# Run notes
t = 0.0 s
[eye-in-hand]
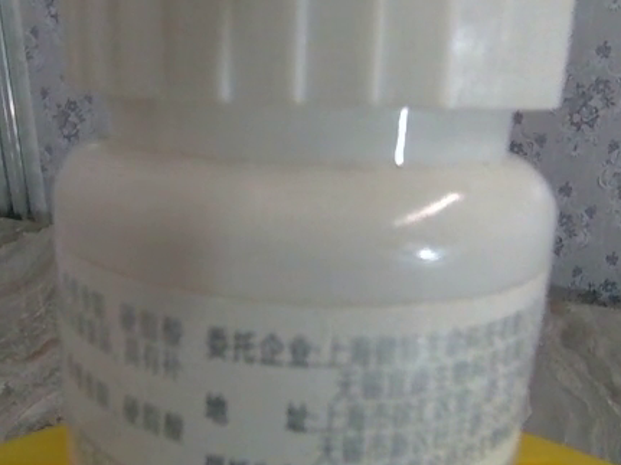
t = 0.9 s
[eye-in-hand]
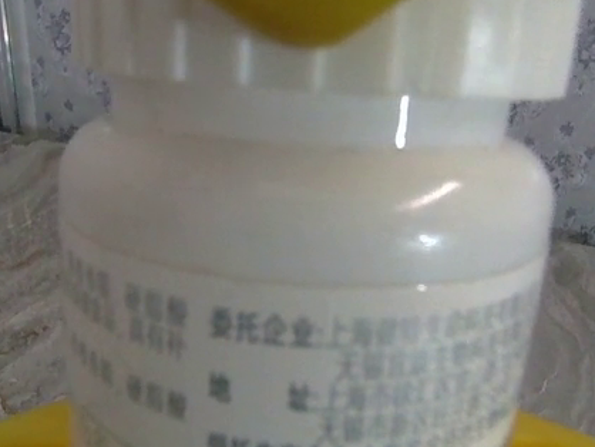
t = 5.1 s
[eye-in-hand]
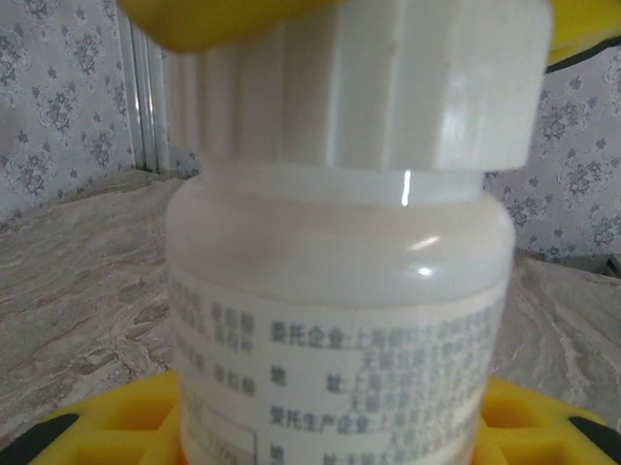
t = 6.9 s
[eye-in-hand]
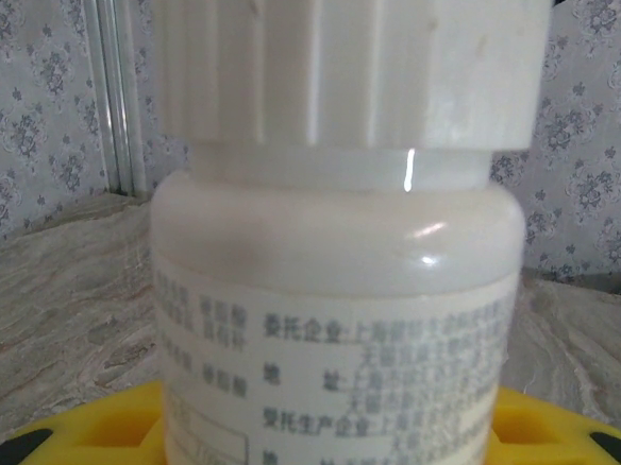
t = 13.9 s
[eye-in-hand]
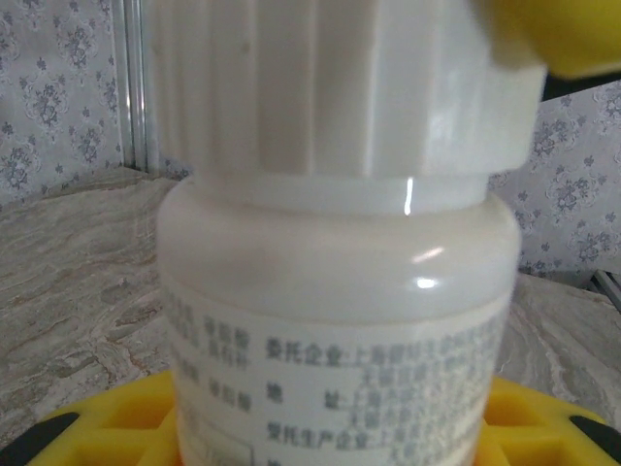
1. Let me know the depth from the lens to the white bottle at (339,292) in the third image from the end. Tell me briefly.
Approximately 4.3 centimeters.
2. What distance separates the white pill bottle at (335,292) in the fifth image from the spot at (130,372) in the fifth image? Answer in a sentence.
I get 28.3 centimeters.
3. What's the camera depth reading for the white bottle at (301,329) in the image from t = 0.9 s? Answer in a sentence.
It's 4.5 centimeters away.
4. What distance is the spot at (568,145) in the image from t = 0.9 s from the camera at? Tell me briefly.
54.5 centimeters or so.
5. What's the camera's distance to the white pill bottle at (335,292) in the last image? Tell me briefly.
Estimated at 4.2 centimeters.
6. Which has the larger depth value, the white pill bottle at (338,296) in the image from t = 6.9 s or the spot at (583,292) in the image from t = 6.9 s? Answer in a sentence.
I'd go with the spot at (583,292) in the image from t = 6.9 s.
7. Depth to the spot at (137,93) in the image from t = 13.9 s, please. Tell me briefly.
Looks like 58.3 centimeters.
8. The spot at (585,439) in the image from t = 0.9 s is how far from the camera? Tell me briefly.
Looks like 7.3 centimeters.
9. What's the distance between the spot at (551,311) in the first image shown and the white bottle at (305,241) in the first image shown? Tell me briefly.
approx 51.3 centimeters
